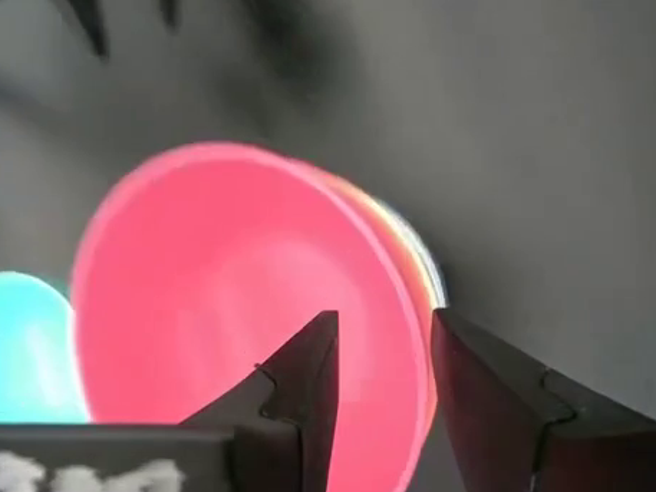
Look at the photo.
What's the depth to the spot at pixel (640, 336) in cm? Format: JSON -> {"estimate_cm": 30.1}
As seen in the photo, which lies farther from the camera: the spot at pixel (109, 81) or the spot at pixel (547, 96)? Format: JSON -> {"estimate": "spot at pixel (109, 81)"}
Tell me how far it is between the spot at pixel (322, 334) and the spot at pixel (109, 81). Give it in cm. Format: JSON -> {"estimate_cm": 42.8}
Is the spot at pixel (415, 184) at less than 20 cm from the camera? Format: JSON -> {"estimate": false}
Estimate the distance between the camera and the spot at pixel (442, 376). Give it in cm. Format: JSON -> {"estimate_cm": 9.6}
